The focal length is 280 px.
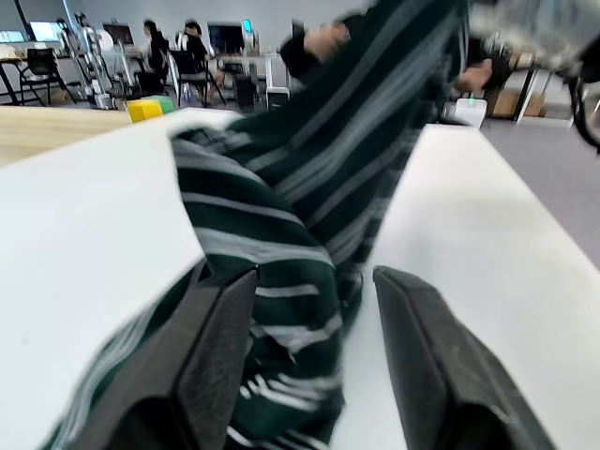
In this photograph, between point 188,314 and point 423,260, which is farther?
point 423,260

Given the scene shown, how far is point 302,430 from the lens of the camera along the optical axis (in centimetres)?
12.4

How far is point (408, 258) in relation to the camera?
24.6 centimetres

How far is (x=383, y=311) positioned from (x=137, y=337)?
0.138m

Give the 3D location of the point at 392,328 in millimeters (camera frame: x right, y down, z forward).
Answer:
(23, 23, 77)

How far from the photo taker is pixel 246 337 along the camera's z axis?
8.7 cm

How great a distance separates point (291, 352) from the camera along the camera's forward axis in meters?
0.135

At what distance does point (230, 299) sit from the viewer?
7.6cm

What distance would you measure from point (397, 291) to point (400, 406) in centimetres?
2.9

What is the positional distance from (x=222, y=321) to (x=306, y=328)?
7.0cm

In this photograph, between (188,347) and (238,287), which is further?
(238,287)

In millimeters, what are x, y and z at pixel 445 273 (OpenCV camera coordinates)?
(114, 25, 232)

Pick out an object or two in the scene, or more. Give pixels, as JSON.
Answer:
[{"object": "T-shirt", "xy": [309, 187]}, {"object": "tabletop", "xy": [83, 217]}]

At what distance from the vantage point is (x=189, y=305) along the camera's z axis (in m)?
0.070

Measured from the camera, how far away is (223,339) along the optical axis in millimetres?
71

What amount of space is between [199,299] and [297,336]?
0.073 metres

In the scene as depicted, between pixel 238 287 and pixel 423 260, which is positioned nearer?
pixel 238 287

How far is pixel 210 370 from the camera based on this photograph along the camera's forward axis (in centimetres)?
6.3
